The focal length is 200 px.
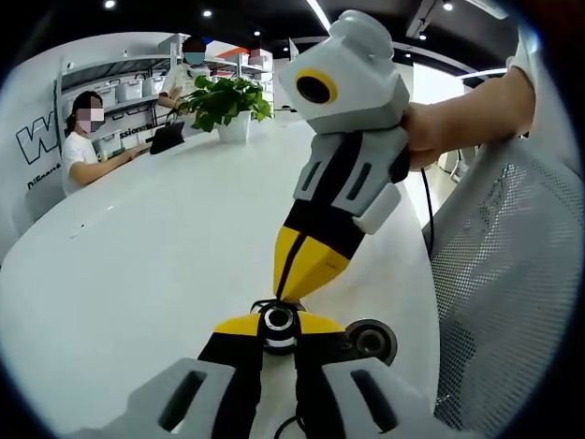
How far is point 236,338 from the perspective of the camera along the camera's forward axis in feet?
0.249

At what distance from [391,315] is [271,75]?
5257 mm

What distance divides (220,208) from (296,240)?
0.197 meters

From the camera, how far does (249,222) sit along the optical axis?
25.2 cm

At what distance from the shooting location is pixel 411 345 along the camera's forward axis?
11.1cm

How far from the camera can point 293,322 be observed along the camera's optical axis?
0.389ft

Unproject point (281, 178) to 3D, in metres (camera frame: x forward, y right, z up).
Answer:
(0.381, -0.022, 0.080)

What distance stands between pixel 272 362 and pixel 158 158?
0.825m

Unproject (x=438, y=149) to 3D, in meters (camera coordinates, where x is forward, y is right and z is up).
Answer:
(0.129, 0.126, 0.061)

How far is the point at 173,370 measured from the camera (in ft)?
0.146

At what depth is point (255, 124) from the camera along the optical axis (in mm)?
1225

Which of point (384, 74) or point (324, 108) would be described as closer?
point (384, 74)

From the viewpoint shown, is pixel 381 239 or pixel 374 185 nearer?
pixel 374 185

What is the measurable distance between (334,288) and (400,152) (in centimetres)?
12.3

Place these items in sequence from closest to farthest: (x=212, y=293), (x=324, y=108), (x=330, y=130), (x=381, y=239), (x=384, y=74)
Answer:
(x=384, y=74) → (x=324, y=108) → (x=330, y=130) → (x=212, y=293) → (x=381, y=239)

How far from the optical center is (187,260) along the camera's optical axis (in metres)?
0.192

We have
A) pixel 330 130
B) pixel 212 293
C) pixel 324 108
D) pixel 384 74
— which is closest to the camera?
pixel 384 74

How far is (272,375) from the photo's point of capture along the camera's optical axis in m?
0.101

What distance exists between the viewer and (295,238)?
0.127 m

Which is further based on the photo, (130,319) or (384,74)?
(130,319)

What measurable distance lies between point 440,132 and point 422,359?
0.178 meters

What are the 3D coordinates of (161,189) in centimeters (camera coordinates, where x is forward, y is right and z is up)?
(36.5, -28.8, 6.8)

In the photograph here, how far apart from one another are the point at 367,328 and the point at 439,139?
155mm
